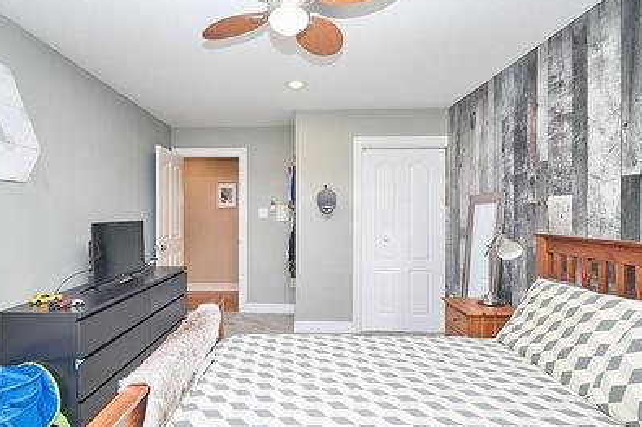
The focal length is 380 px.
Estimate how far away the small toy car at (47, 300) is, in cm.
234.8
